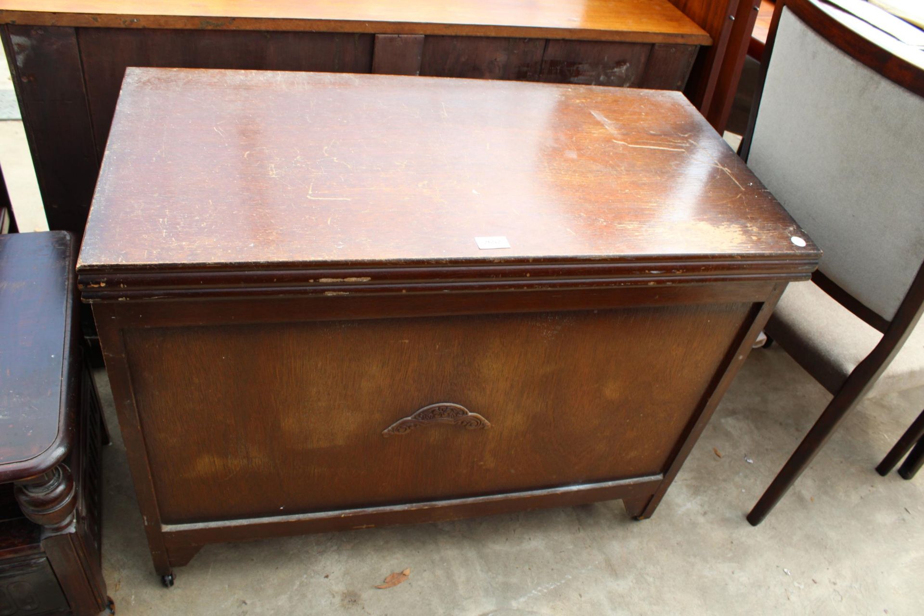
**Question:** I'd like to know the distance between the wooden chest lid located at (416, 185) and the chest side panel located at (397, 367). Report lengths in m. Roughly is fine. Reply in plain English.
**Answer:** The chest side panel located at (397, 367) lies at a distance from the wooden chest lid located at (416, 185) of about 0.2 metres.

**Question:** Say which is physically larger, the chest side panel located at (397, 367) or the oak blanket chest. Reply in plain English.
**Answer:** The bigger of the two, the oak blanket chest or the chest side panel located at (397, 367), is the oak blanket chest.

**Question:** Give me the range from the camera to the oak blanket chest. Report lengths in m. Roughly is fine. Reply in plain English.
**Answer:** From where the picture was taken, the oak blanket chest is about 1.2 metres away.

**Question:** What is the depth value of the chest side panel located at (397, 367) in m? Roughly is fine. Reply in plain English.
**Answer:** The distance between the lens and the chest side panel located at (397, 367) is 1.3 metres.

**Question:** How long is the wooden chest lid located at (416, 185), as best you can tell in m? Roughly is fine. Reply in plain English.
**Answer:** The longest measurement of the wooden chest lid located at (416, 185) is around 0.9 metres.

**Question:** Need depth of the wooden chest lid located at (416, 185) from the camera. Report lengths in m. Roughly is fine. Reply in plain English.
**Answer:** Along the camera's viewing axis, the wooden chest lid located at (416, 185) is 1.3 metres out.

